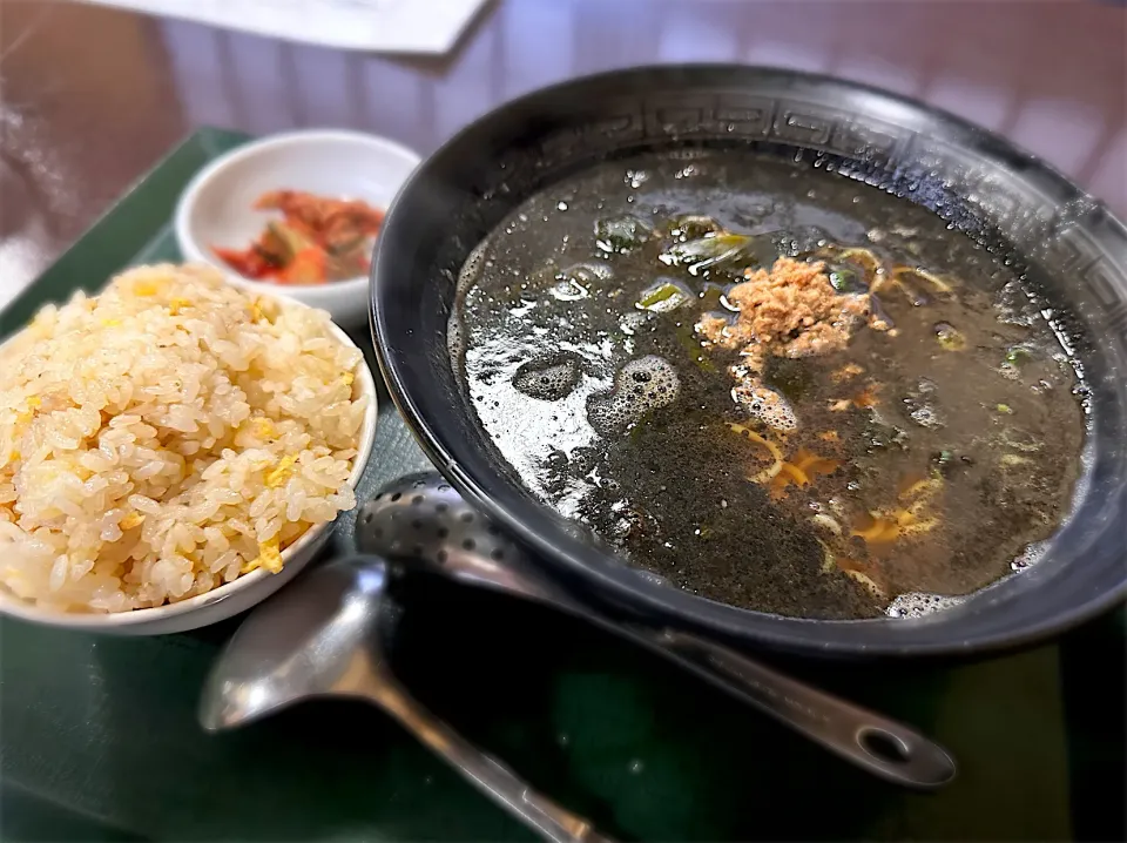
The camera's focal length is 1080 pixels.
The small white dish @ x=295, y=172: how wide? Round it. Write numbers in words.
Ten centimetres

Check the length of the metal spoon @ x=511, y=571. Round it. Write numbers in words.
Seventeen centimetres

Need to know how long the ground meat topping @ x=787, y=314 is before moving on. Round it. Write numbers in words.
Five centimetres

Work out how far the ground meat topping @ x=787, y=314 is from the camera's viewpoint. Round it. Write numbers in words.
Thirty-one centimetres

